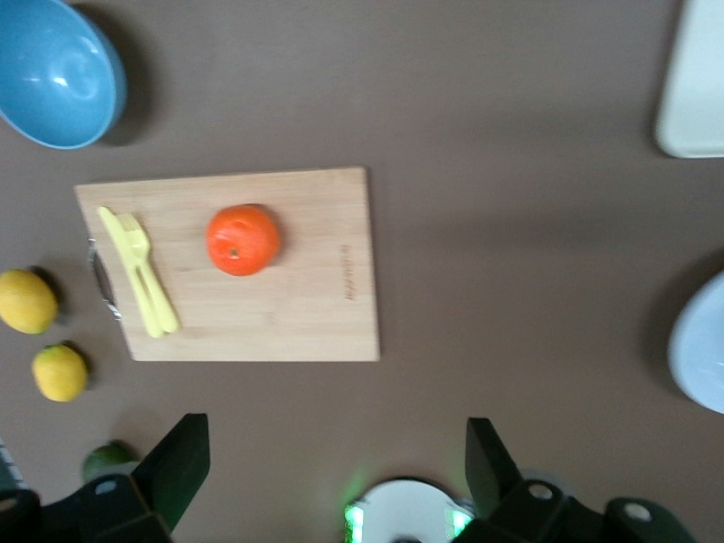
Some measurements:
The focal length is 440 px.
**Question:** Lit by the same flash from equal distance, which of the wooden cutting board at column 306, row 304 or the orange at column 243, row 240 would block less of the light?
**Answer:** the orange

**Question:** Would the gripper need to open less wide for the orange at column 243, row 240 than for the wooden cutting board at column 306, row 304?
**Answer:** yes

